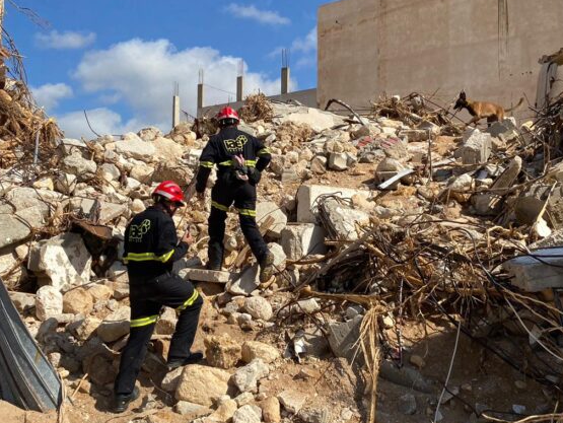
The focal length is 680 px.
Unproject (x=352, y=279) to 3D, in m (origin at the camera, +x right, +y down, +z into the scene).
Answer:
(0.53, 0.51, 5.12)

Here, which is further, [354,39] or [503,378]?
[354,39]

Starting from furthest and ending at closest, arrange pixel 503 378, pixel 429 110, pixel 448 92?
pixel 448 92, pixel 429 110, pixel 503 378

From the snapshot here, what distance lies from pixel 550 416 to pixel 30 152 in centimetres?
733

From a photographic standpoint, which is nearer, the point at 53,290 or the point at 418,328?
the point at 418,328

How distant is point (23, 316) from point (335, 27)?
58.7ft

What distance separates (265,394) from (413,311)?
3.75ft

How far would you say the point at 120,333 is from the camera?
472 cm

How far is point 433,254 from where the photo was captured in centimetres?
464

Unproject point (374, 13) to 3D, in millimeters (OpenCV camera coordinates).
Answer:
(2803, -5942, 20163)

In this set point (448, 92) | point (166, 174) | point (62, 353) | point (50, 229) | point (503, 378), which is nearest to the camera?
point (503, 378)

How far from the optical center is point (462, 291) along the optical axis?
4.32 metres

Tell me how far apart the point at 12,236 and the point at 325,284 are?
279cm

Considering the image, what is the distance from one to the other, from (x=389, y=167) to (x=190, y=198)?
92.1 inches

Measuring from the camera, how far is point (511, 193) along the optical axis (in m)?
6.27

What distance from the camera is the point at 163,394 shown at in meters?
4.30

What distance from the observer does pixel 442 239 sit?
4913 millimetres

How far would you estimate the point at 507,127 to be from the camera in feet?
31.2

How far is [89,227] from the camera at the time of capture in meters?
6.04

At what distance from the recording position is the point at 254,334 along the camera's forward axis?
481 cm

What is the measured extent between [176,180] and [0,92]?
11.9ft

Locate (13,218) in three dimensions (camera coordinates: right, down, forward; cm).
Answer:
(-235, 6, 604)

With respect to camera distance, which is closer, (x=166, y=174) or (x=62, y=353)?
(x=62, y=353)
